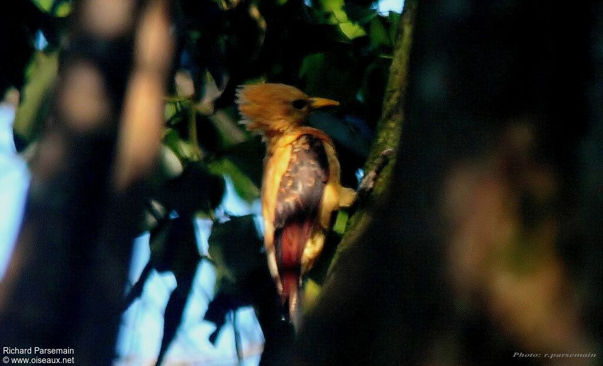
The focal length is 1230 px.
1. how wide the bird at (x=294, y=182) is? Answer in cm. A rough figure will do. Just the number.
8
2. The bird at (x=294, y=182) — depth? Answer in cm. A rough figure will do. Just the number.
107
